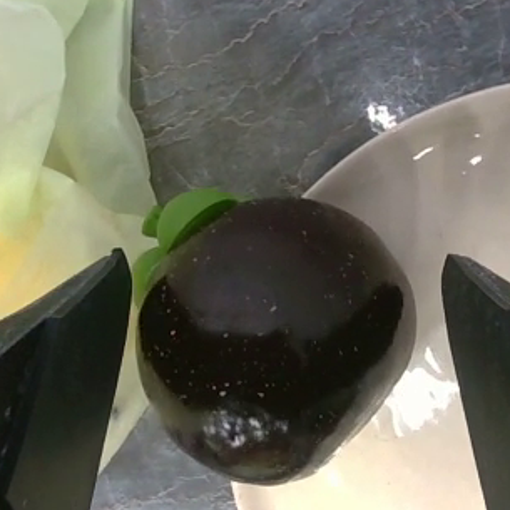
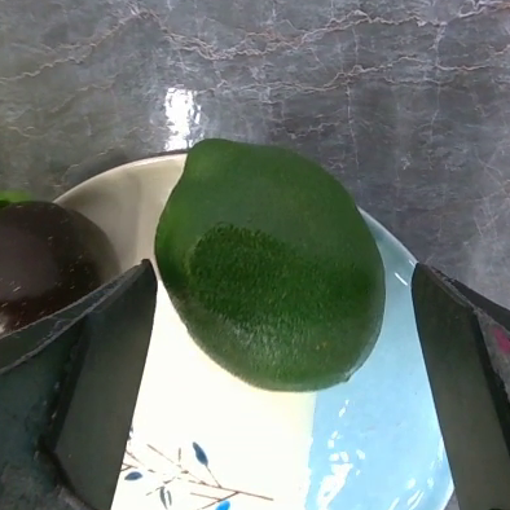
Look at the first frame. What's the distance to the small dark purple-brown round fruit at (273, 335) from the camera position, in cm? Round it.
Its depth is about 13 cm.

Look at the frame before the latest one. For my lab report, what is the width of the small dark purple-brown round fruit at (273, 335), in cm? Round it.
Looks like 6 cm.

